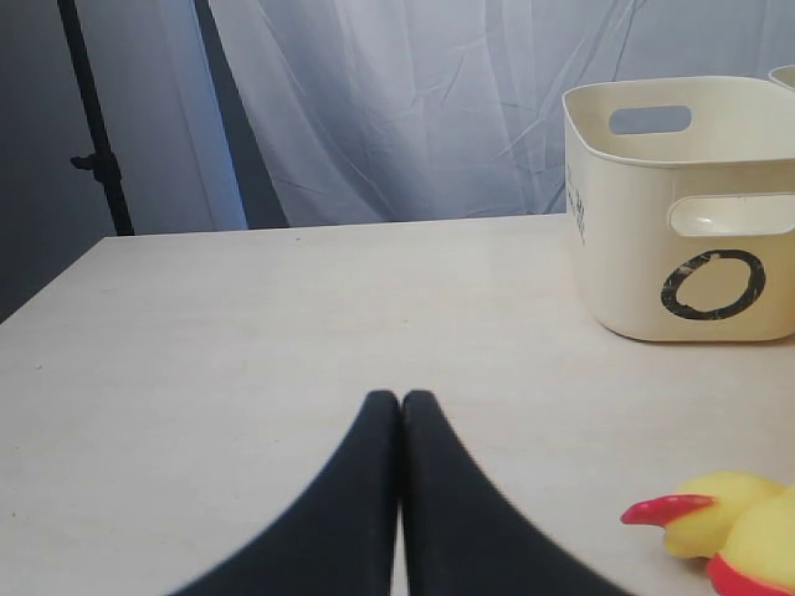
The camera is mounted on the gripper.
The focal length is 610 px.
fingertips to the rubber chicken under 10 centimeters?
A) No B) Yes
A
